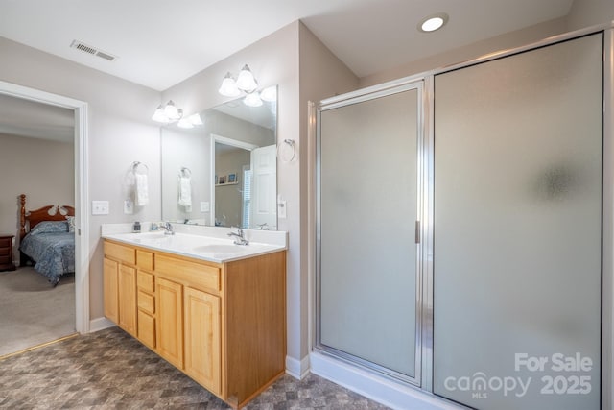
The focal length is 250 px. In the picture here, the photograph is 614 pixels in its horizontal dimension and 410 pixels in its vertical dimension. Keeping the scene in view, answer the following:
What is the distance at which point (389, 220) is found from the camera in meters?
1.56

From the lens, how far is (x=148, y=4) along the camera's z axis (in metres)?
1.61

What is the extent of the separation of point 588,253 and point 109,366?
2903mm

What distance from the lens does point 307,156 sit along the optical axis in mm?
1830

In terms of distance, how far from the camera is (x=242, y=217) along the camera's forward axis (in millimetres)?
2074

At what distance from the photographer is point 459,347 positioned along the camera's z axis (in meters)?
1.34

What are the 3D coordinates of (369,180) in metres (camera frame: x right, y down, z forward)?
(0.41, -0.16, 1.63)

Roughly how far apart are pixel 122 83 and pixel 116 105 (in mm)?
241

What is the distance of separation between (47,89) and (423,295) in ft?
10.7

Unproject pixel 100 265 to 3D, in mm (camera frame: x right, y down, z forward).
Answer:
(-1960, 573, 2393)

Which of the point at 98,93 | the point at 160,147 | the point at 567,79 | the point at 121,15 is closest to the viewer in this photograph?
the point at 567,79

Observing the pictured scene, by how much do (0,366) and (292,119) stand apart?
2.73 metres

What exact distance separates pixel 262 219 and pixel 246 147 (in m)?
0.63

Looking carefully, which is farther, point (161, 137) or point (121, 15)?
point (161, 137)

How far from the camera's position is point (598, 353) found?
1071 millimetres

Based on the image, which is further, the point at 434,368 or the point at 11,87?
the point at 11,87

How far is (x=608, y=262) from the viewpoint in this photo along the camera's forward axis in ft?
3.41

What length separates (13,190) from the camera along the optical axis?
4605 mm

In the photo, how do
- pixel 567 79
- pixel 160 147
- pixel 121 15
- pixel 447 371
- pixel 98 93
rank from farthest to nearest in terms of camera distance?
pixel 160 147
pixel 98 93
pixel 121 15
pixel 447 371
pixel 567 79

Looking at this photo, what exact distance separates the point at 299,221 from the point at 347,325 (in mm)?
779

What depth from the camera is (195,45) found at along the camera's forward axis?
6.67 feet

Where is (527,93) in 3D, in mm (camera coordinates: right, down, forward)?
(1031, -521, 1182)

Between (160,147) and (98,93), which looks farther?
(160,147)
